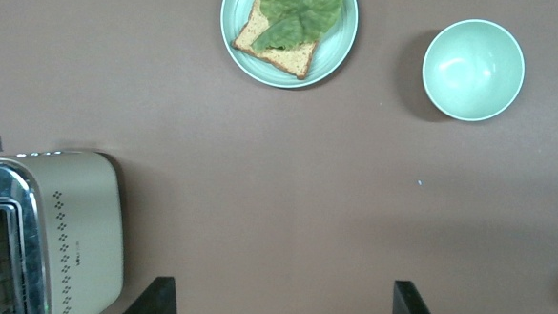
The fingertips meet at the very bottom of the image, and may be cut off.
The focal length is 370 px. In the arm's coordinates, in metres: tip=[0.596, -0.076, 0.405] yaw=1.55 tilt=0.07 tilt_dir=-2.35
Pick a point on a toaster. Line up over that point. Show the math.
Toaster: pixel (60, 203)
Spot straight below the gripper: (316, 191)
Error right in the image ≈ -0.307 m
Error up in the image ≈ 0.005 m (measured in the arm's xy plane; from this camera angle, the point appears below the landing spot)
Image right, in the arm's axes = (cos(yaw), sin(yaw)) = (cos(1.55), sin(1.55)) = (0.021, 1.000)
Image up, in the arm's axes = (-sin(yaw), cos(yaw)) = (-1.000, 0.021)
Move = error right × image right + error up × image up = -0.307 × (0.021, 1.000) + 0.005 × (-1.000, 0.021) = (-0.011, -0.307) m
Goal = tip + move = (0.596, -0.076) + (-0.011, -0.307) = (0.585, -0.383) m
Length of the move = √((-0.011)² + (-0.307)²) = 0.307 m
Lined up already (within 0.02 m)? 0.307 ≥ 0.02, so no
